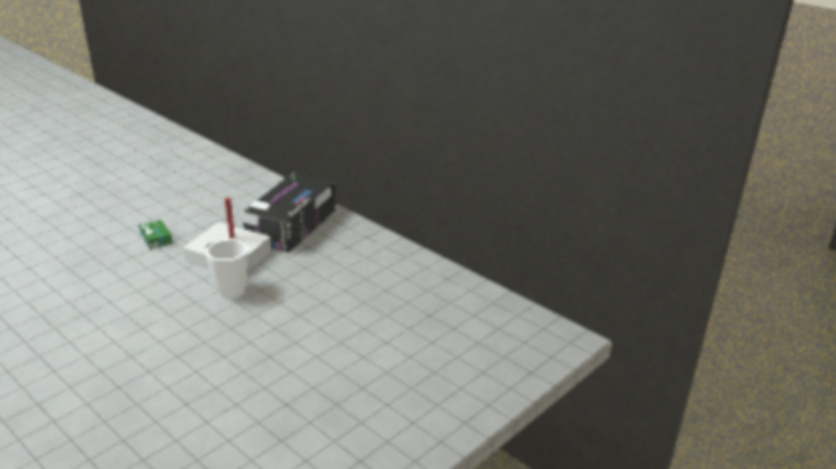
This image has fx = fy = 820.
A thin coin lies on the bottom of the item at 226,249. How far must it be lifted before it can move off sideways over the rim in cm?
6.5 centimeters
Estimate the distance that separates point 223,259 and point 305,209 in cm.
16.9 centimeters
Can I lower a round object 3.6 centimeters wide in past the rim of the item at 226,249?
yes
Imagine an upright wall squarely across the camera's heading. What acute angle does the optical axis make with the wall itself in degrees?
59°
